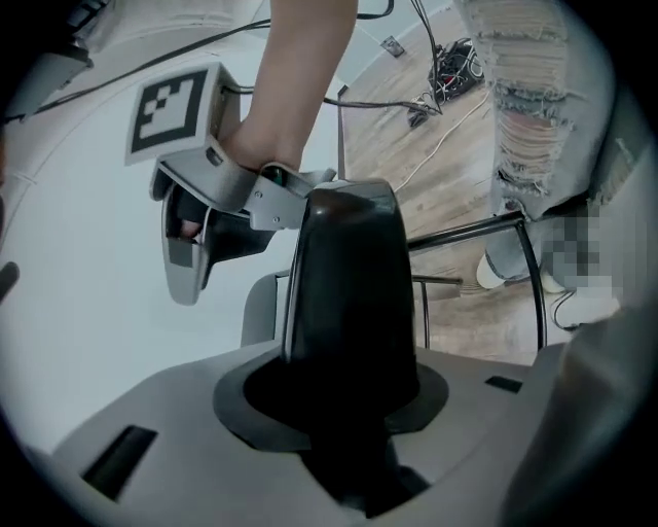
Pixel <197, 319> is at a depth of 46 cm.
In this image, the depth of pixel <428, 230> is roughly 53 cm.
From the lens, pixel <212, 287> is about 52 cm away.
